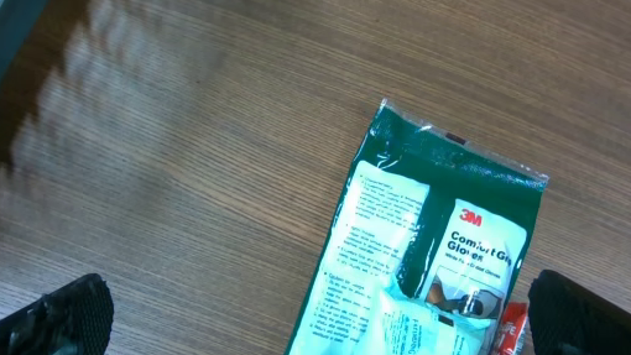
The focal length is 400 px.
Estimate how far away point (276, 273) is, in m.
0.269
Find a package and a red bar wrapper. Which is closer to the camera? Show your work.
Package: at (439, 203), depth ≈ 27.2 cm
Red bar wrapper: at (509, 344), depth ≈ 24.5 cm
Depths: 24.5 < 27.2
Closer: red bar wrapper
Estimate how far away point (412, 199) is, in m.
0.270
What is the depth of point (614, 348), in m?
0.061
